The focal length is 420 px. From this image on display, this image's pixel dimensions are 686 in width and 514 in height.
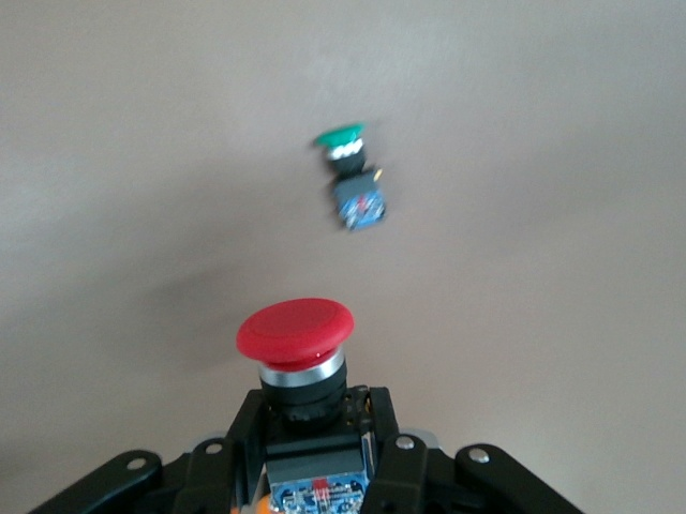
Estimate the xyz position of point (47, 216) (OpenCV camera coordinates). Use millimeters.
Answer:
(-238, -33, 328)

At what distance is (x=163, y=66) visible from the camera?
30.7 centimetres

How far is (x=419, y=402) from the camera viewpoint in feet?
1.392

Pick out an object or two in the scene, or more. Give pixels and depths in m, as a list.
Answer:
- red button (295,335): 0.146 m

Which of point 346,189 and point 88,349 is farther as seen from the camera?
point 88,349

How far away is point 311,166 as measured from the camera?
342 millimetres

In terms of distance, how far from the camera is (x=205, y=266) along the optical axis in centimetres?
35.5

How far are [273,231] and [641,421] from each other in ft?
1.530

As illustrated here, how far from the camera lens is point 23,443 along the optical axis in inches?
15.00

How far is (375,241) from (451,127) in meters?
0.116

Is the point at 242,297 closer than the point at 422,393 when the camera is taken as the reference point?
Yes

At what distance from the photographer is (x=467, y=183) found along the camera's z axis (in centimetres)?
36.4

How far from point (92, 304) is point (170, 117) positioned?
0.173m

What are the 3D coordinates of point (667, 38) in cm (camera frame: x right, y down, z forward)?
(27.2, -18.7, 34.9)

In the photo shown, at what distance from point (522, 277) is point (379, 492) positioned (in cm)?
35.0

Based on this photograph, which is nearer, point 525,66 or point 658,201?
point 525,66

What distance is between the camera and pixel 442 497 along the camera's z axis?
0.342ft

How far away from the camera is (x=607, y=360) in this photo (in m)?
0.439
